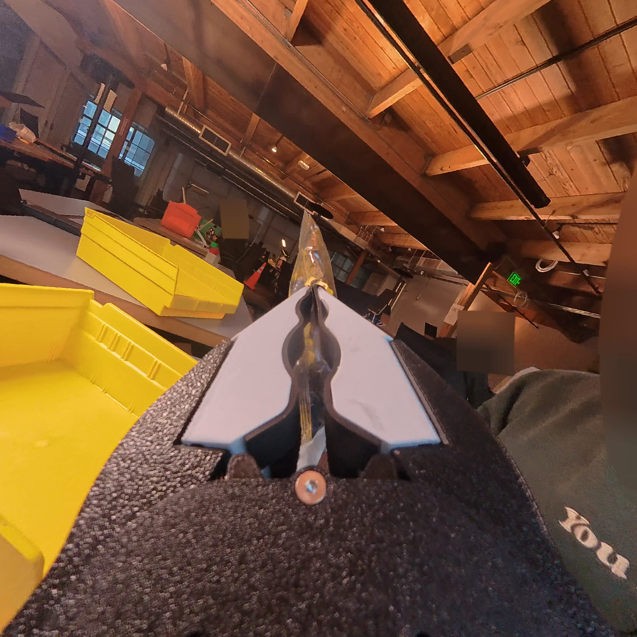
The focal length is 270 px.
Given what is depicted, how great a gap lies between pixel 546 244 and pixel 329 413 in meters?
6.236

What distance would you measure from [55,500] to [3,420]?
107 millimetres

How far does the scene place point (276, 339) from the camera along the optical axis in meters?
0.097

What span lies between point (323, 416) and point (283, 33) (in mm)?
4500

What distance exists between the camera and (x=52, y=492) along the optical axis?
22.4cm

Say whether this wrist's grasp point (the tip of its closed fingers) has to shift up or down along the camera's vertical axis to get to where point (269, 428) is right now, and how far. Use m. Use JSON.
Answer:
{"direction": "down", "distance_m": 0.042}

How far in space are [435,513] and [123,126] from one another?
6.953 m

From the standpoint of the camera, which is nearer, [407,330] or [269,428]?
[269,428]

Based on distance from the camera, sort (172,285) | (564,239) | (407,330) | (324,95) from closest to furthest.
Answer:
(172,285) < (407,330) < (324,95) < (564,239)

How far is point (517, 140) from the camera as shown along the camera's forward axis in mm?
2937

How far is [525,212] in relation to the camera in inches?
151.67

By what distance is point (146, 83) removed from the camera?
497.7cm

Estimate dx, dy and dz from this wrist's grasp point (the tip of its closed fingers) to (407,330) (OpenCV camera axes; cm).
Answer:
(59.9, 9.8, 163.7)

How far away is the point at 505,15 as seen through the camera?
188.7cm

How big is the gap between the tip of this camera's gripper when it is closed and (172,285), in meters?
0.422

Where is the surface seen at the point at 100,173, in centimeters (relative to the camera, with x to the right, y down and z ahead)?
(-311.2, -207.9, 381.9)

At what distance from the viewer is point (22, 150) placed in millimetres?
2407

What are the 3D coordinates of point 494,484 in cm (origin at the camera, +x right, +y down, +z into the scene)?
(3.7, 3.5, 5.7)

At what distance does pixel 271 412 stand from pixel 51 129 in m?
6.091

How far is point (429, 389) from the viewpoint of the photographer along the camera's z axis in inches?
3.08

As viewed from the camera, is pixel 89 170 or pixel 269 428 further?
pixel 89 170

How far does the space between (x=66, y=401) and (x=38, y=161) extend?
14.790ft

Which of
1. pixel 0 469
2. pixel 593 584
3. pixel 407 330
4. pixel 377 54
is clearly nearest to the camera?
pixel 593 584

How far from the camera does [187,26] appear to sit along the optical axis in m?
2.967

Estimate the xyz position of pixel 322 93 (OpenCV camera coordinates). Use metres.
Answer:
(0.053, -2.861, 3.392)

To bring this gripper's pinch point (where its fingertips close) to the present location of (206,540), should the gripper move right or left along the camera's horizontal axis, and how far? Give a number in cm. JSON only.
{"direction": "left", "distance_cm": 1.9}

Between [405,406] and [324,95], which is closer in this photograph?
[405,406]
